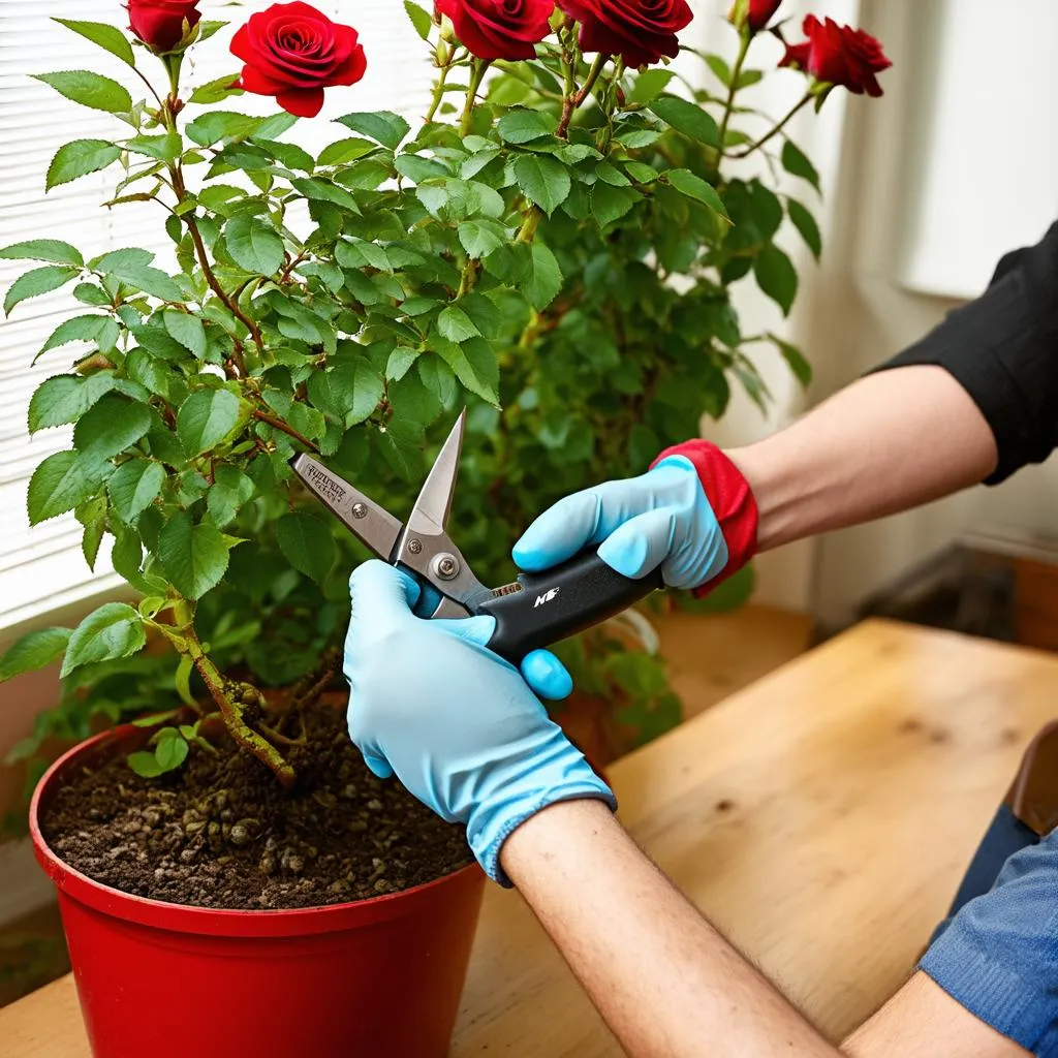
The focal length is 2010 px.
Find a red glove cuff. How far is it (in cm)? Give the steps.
Pixel: (722, 503)
Edges: (702, 440), (742, 565)
Apparent size = √((742 - 702)² + (565 - 440)²) = 131 px
Physical size ≈ 8.0 cm
Distance = focal length · physical size / apparent size = 2010 · 8.0 / 131 = 122.7 cm
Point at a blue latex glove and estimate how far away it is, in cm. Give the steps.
Pixel: (452, 717)
Edges: (350, 581), (534, 812)
Apparent size = √((534 - 350)² + (812 - 581)²) = 295 px
Physical size ≈ 15.0 cm
Distance = focal length · physical size / apparent size = 2010 · 15.0 / 295 = 102.2 cm
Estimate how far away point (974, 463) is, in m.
1.31
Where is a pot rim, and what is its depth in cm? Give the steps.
Pixel: (214, 914)
Edges: (30, 835), (480, 882)
Apparent size = √((480 - 30)² + (882 - 835)²) = 452 px
Physical size ≈ 23.1 cm
Distance = focal length · physical size / apparent size = 2010 · 23.1 / 452 = 102.7 cm
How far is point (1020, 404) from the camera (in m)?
1.30
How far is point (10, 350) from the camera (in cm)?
121.6
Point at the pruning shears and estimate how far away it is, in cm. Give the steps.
Pixel: (456, 580)
Edges: (291, 466), (599, 621)
Apparent size = √((599 - 291)² + (621 - 466)²) = 345 px
Physical size ≈ 18.2 cm
Distance = focal length · physical size / apparent size = 2010 · 18.2 / 345 = 106.0 cm
